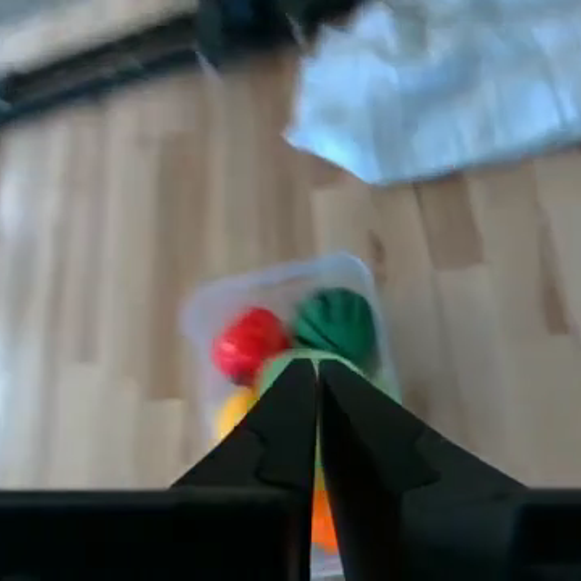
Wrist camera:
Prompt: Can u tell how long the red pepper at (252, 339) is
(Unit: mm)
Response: close to 58mm

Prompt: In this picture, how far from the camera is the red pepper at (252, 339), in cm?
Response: 39.2cm or so.

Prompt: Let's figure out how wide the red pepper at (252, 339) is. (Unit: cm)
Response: Roughly 3.8cm.

